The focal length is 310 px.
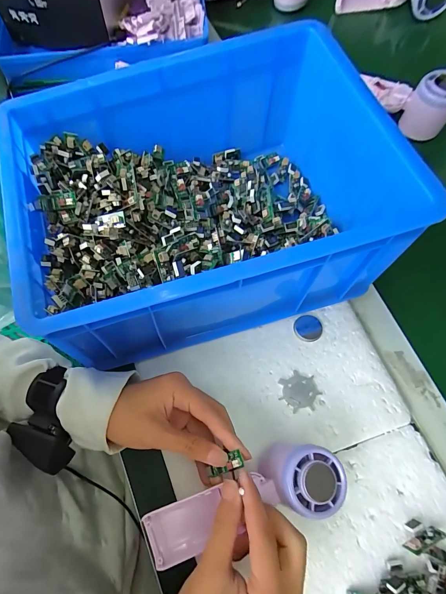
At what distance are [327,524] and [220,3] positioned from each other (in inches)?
29.77

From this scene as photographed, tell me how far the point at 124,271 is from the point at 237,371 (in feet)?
0.51

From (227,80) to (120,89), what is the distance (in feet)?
0.38

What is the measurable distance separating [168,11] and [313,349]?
1.680ft

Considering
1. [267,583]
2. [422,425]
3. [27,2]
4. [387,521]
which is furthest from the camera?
[27,2]

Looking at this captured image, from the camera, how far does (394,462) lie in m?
0.30

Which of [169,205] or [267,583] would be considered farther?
[169,205]

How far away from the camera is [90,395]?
253 mm

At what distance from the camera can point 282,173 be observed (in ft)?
1.45

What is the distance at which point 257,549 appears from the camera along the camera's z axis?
19.1cm

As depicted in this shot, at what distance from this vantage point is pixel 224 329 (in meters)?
0.34

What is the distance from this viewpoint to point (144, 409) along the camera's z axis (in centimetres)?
24.8

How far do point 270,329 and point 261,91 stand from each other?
0.27 m

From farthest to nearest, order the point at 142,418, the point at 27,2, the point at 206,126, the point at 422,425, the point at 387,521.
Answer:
the point at 27,2 > the point at 206,126 > the point at 422,425 > the point at 387,521 > the point at 142,418

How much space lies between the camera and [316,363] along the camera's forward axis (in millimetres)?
339

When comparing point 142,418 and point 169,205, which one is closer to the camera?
point 142,418

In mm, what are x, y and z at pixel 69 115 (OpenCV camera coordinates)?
(-159, -178, 338)

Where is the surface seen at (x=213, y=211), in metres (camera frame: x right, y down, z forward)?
(-0.013, -0.089, 0.372)

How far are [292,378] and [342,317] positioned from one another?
0.09 m

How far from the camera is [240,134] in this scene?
44.1cm

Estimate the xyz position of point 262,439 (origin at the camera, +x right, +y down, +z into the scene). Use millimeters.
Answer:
(39, 146, 298)

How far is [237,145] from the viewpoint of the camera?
0.45 metres

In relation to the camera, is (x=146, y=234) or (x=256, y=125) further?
(x=256, y=125)
